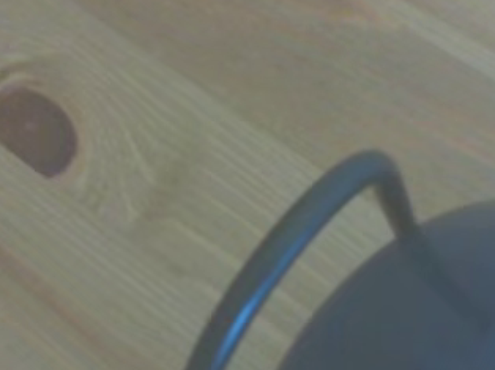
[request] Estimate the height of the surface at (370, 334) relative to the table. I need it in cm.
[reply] 10.1cm
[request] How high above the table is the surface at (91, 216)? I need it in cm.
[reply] 0.0cm
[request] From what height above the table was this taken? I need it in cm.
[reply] 24.6cm
